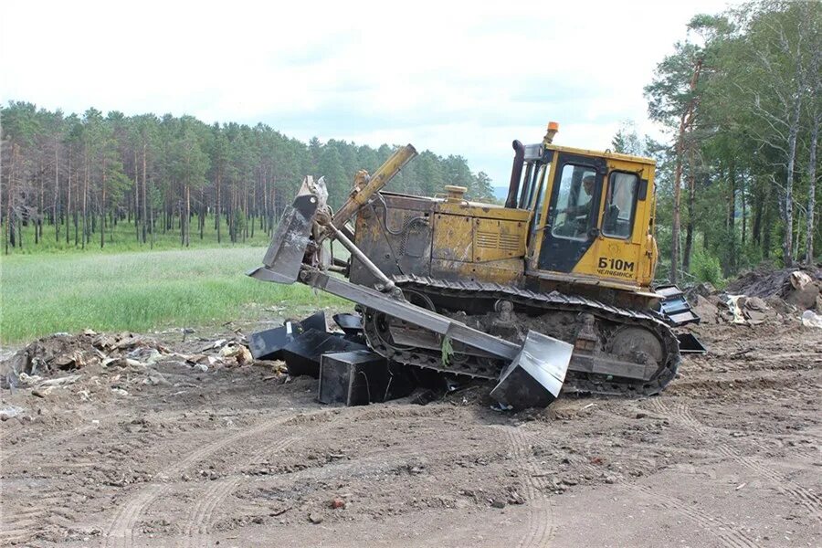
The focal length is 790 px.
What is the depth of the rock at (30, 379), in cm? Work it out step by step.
Endpoints: (17, 375), (42, 379)
Actual size ~ 33.8 cm
Size in pixels = sqrt((42 - 17)**2 + (379 - 375)**2) = 25 px
Depth = focal length * actual size / size in pixels = 790 * 33.8 / 25 = 1068.1 cm
